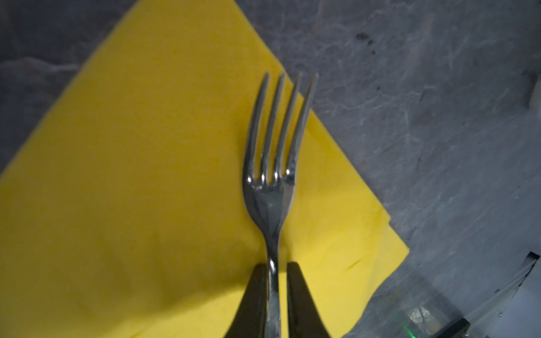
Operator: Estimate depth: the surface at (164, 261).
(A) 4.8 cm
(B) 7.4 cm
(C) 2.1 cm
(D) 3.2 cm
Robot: (B) 7.4 cm
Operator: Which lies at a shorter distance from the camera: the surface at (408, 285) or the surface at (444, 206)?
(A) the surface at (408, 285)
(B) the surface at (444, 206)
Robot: (B) the surface at (444, 206)
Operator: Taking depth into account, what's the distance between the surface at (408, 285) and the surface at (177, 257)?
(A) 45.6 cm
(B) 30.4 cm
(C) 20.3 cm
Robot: (C) 20.3 cm
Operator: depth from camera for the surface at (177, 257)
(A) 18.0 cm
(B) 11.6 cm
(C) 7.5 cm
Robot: (C) 7.5 cm
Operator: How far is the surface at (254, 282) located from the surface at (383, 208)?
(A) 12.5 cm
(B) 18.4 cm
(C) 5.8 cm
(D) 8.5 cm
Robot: (D) 8.5 cm
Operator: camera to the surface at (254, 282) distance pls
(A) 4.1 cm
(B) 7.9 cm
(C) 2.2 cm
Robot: (B) 7.9 cm
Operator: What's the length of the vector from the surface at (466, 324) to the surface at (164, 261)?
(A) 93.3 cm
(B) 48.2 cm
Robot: (B) 48.2 cm
